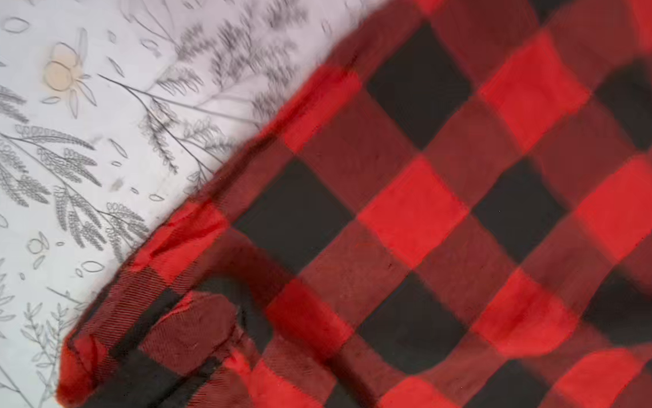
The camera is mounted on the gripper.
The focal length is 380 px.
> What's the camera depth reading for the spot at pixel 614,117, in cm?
Somewhere near 18.2 cm.
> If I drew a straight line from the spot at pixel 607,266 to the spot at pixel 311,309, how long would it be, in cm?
Best guess: 15.5 cm.
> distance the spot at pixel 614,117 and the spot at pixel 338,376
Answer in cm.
Roughly 17.9 cm.
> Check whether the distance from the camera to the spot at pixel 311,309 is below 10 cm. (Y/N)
N.
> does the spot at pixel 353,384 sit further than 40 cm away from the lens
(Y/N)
N.
